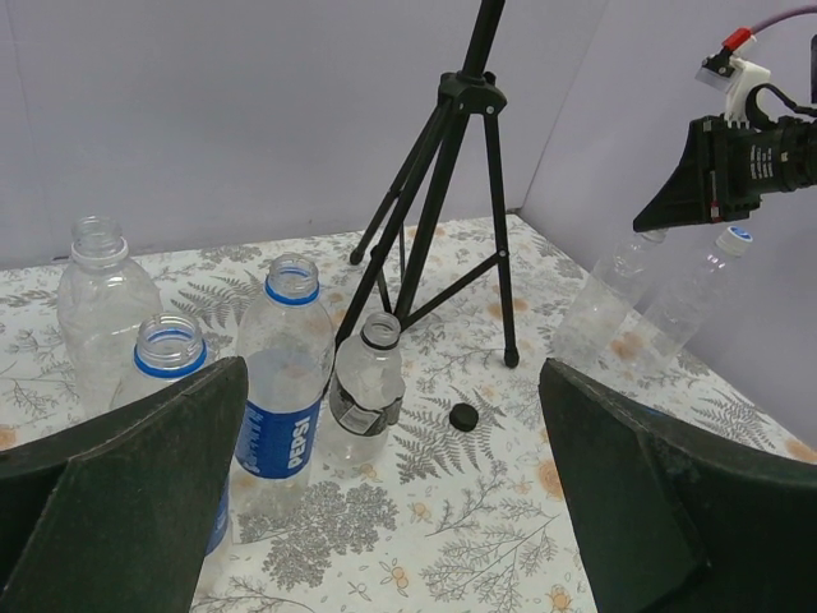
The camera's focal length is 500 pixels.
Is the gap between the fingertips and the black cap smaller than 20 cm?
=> No.
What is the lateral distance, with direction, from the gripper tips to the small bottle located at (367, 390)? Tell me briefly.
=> 2.4 cm to the left to line up with the small bottle located at (367, 390).
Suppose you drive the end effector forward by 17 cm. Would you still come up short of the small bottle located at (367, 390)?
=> No.
